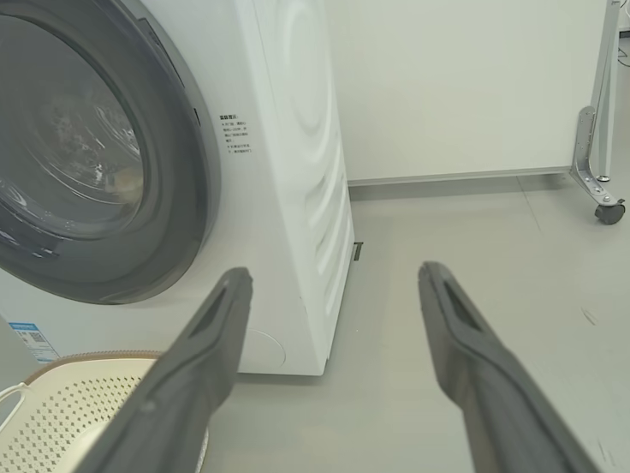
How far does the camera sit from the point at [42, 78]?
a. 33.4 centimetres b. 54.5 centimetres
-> b
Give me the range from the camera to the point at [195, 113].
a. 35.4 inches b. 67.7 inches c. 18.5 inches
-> c
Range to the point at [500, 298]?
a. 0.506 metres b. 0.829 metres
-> b
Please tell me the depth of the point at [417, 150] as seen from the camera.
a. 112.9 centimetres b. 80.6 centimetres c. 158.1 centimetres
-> a
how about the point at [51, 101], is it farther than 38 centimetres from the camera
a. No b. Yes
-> b
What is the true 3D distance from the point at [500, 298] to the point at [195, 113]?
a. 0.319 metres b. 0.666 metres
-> b
